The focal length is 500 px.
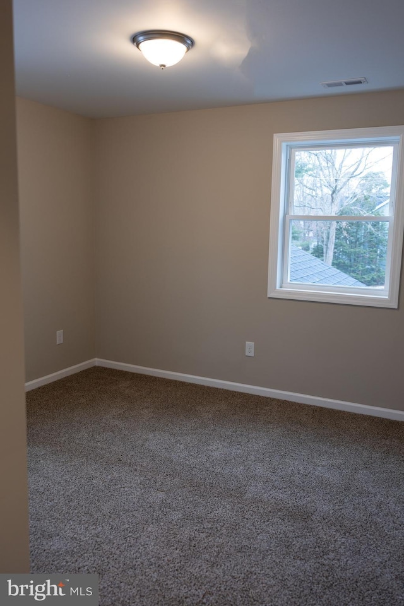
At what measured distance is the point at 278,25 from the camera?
2.41 meters

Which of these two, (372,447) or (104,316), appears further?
(104,316)

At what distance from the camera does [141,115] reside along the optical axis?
14.6 ft

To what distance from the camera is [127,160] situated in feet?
15.1

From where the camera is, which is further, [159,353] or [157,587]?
[159,353]

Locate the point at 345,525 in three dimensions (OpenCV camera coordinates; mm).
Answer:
(710, 1100, 2447)

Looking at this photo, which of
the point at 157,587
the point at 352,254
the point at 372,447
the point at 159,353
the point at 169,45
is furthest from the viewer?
the point at 159,353

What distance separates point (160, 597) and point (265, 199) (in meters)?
2.97

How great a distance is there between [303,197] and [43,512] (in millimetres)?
2959

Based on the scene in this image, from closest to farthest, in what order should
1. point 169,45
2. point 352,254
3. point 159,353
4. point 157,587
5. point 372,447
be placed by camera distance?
1. point 157,587
2. point 169,45
3. point 372,447
4. point 352,254
5. point 159,353

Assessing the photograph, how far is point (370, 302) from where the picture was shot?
376 cm

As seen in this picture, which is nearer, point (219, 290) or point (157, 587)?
point (157, 587)

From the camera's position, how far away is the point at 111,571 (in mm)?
2090

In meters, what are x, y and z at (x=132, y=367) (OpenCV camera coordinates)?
(-0.68, 0.63, 4.84)

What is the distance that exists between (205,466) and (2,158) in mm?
2182

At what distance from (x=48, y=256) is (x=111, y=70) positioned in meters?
1.79

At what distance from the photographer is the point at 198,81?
334cm

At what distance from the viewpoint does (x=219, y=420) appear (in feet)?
12.2

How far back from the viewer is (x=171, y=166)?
14.4ft

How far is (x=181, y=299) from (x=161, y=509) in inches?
88.6

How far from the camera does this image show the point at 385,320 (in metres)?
3.74

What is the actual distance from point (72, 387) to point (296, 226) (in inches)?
93.7

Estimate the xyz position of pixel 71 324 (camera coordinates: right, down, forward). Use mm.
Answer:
(-1238, 201, 4703)
